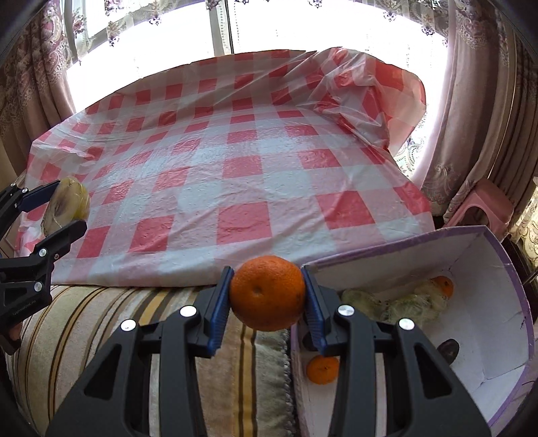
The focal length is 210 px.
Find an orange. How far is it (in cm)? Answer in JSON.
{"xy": [268, 291], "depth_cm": 9.2}
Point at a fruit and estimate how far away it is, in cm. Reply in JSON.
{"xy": [322, 369], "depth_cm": 17.4}
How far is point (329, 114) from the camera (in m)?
0.400
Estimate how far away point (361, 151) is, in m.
0.309
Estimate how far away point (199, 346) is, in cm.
6.3
